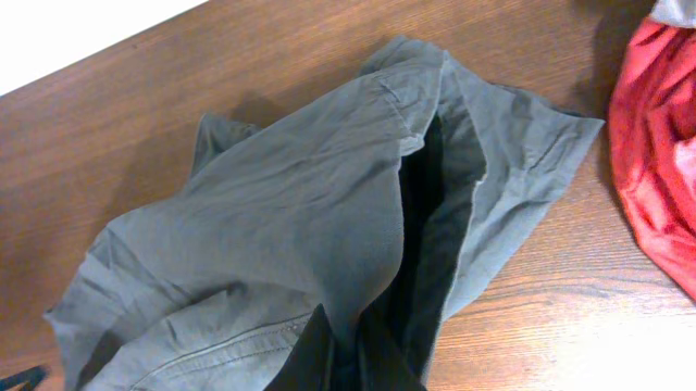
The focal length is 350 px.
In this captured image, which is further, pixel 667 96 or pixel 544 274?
pixel 544 274

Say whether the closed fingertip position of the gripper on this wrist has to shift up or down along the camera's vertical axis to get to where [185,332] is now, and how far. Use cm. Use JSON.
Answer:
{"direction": "down", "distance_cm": 8.6}

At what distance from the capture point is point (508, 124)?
0.311 m

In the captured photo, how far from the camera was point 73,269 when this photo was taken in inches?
18.68

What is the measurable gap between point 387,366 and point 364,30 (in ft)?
1.241

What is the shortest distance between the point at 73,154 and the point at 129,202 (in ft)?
0.418

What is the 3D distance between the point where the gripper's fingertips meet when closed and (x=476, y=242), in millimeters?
250

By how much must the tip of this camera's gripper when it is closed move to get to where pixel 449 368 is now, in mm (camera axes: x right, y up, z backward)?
(99, -129, -235)

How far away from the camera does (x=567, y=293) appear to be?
0.306 meters

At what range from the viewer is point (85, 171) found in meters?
0.481

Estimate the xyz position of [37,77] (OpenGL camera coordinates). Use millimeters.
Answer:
(-457, 174, -520)

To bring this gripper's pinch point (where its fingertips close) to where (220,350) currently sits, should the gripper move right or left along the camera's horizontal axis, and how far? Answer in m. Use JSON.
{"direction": "left", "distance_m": 0.111}

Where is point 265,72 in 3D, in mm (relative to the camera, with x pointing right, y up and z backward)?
(-92, 142, -409)

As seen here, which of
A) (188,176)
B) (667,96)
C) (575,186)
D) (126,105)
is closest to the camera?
(667,96)

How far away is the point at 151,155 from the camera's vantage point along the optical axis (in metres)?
0.449

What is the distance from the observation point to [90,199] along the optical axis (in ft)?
1.558

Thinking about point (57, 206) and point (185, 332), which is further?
point (57, 206)

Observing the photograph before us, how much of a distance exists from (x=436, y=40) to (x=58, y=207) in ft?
1.782

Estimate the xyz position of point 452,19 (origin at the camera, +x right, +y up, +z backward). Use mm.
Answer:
(108, 176, -351)

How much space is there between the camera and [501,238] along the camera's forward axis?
312mm

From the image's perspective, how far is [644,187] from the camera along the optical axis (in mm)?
276

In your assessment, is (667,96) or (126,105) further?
(126,105)

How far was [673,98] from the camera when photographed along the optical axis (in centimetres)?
25.3

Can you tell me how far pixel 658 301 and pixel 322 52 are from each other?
0.388 metres

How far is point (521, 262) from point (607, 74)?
18.3 cm

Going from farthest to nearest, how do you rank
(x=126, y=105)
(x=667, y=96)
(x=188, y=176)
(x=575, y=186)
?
1. (x=126, y=105)
2. (x=188, y=176)
3. (x=575, y=186)
4. (x=667, y=96)

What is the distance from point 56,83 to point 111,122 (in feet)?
0.428
